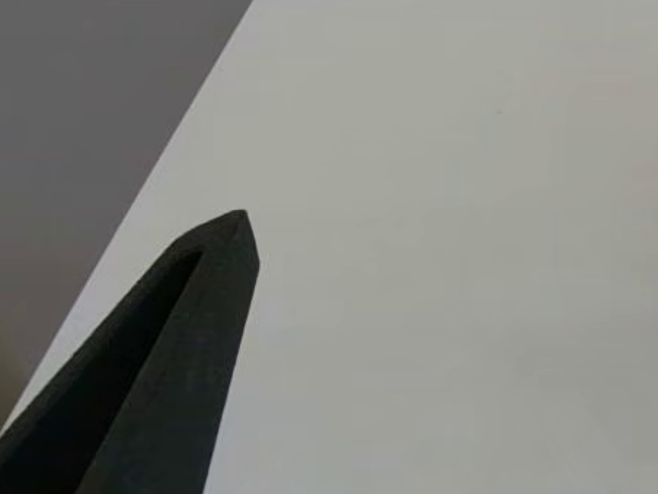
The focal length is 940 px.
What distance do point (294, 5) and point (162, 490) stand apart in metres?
0.627

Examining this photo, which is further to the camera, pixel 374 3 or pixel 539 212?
pixel 374 3

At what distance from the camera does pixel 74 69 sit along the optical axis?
2.672 ft

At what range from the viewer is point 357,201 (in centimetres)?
49.3

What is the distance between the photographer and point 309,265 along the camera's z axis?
1.510ft

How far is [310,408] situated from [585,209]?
6.60 inches

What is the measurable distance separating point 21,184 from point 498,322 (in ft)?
1.978

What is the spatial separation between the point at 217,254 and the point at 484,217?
1.169 ft

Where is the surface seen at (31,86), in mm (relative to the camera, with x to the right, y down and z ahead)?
(-230, -127, 832)

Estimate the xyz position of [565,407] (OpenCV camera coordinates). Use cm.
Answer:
(9.3, 6.3, 35.9)

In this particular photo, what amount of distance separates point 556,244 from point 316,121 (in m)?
0.182

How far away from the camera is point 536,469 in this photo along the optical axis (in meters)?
0.339

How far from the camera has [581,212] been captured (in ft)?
1.472

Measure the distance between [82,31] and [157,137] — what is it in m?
0.101

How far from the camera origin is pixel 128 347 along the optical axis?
0.102 m

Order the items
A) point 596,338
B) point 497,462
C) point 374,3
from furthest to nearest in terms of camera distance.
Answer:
1. point 374,3
2. point 596,338
3. point 497,462

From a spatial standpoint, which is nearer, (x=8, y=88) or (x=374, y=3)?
(x=374, y=3)

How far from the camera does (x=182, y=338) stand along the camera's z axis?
101mm

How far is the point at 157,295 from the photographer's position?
10.8 centimetres

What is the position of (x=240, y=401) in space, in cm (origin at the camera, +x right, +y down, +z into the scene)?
(-3.4, 6.3, 40.2)

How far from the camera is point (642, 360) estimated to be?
367mm

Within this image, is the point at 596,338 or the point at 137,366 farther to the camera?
the point at 596,338

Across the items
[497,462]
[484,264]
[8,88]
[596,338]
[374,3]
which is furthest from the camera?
[8,88]
